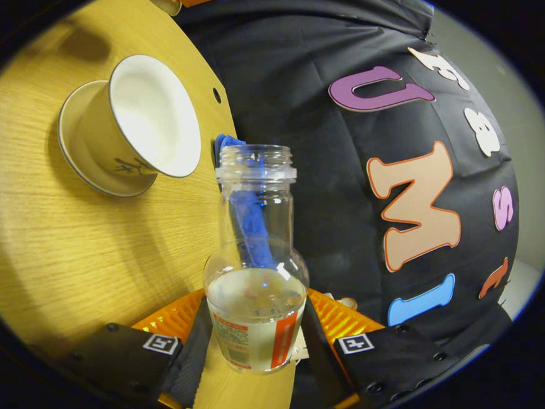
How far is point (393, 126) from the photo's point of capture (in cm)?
48.1

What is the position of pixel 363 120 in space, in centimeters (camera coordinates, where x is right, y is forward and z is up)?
(27.0, 50.0, 27.5)

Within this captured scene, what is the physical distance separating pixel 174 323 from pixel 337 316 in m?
0.090

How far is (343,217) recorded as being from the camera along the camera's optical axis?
0.511 m

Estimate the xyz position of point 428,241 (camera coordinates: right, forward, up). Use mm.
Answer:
(469, 457, -126)

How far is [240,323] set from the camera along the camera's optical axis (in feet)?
0.267

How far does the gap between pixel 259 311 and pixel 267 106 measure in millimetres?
626

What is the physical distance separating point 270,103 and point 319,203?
37.7cm

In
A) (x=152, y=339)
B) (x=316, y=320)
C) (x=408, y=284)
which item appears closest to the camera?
(x=152, y=339)

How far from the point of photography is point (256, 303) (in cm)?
8.4

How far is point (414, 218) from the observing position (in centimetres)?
46.6

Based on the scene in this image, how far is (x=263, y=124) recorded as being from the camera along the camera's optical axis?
0.566 meters

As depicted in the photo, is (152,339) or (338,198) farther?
(338,198)

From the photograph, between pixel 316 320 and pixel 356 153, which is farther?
pixel 356 153

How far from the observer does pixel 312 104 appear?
530mm

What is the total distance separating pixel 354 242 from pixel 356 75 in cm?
59.0

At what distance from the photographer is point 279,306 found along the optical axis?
0.281 ft
